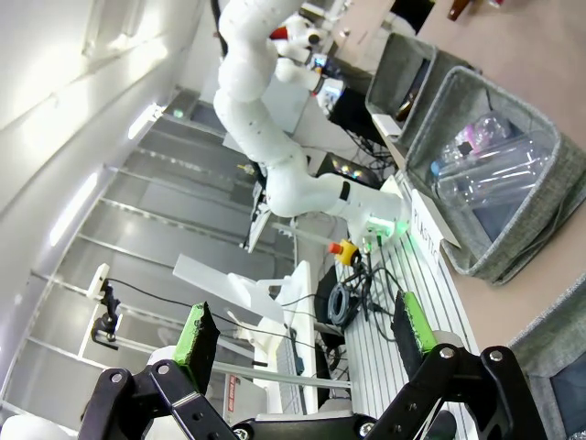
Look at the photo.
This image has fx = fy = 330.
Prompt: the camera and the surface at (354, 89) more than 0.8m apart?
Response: Yes

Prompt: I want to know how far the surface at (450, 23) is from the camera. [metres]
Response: In camera coordinates, the surface at (450, 23) has a depth of 0.62m.

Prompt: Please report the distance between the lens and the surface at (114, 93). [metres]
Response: The camera sees the surface at (114, 93) at a depth of 2.83m.

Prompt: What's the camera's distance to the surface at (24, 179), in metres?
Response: The range from the camera to the surface at (24, 179) is 1.77m.

